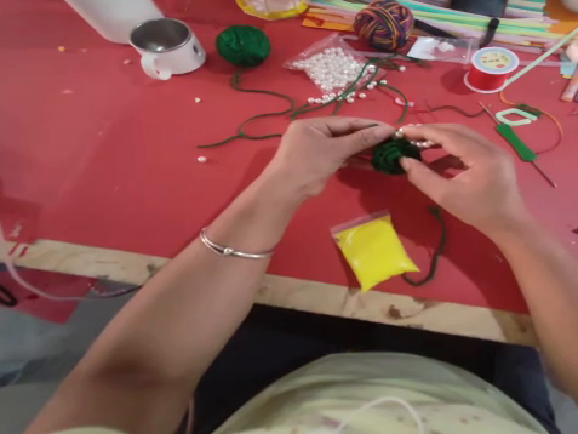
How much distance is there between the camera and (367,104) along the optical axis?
0.41 m

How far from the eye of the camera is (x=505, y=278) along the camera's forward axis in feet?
1.10

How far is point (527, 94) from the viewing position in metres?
0.38

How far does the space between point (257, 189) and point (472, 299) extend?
0.753 ft

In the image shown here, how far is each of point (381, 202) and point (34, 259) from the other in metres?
0.33

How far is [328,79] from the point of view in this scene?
0.42 meters

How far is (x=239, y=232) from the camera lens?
1.093 ft

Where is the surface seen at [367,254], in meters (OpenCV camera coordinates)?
(0.074, 0.045, 0.358)

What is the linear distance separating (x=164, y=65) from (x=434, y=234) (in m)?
0.40

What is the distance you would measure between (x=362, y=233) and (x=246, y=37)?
0.31 m

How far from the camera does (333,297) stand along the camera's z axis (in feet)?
1.21

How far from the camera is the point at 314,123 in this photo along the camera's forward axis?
334 millimetres

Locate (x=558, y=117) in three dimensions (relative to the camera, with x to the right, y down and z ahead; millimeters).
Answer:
(304, -143, 359)

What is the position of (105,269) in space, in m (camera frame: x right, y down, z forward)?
(-0.161, 0.057, 0.420)

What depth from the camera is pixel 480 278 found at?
342 millimetres

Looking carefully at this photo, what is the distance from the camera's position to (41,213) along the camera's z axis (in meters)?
0.44
